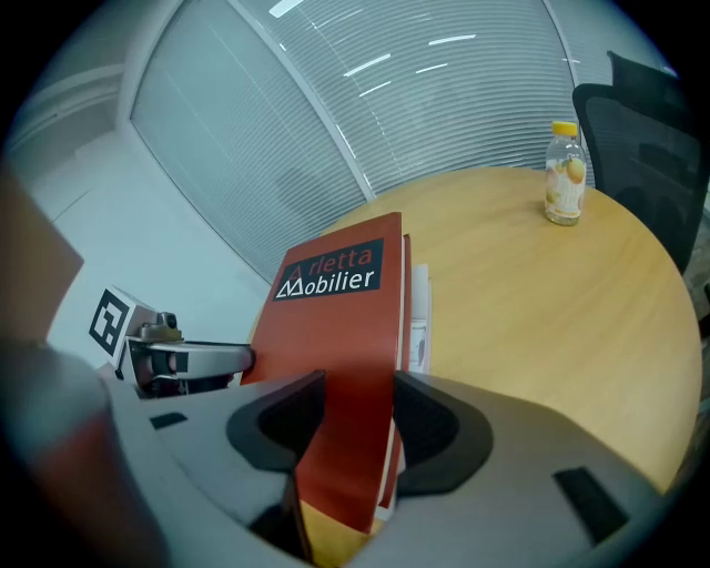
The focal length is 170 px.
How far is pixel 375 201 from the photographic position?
65.5 centimetres

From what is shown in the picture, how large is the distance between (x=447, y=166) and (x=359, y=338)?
79.9 centimetres

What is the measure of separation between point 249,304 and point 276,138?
110.0 centimetres

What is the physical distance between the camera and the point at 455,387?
0.064 meters

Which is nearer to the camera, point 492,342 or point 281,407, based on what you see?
point 281,407

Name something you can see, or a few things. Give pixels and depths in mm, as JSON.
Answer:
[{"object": "red cover", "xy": [334, 323], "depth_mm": 120}]

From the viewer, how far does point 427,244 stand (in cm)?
31.4

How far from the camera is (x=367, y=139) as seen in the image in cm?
55.3

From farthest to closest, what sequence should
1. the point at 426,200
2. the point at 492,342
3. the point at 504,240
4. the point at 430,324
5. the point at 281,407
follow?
the point at 426,200, the point at 504,240, the point at 430,324, the point at 492,342, the point at 281,407

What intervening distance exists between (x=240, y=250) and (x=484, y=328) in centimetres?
140.9

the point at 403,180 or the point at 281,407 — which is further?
the point at 403,180

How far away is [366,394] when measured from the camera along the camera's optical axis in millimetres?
94

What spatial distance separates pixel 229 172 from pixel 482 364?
122.1 cm

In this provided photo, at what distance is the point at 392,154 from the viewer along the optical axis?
58.4 cm

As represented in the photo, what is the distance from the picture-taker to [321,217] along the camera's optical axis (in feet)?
2.763

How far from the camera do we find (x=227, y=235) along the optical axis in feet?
3.260

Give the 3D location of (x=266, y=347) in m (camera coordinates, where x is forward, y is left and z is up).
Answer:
(0.151, 0.092, -0.062)

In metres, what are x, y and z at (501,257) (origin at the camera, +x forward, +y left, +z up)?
(0.209, -0.220, 0.043)
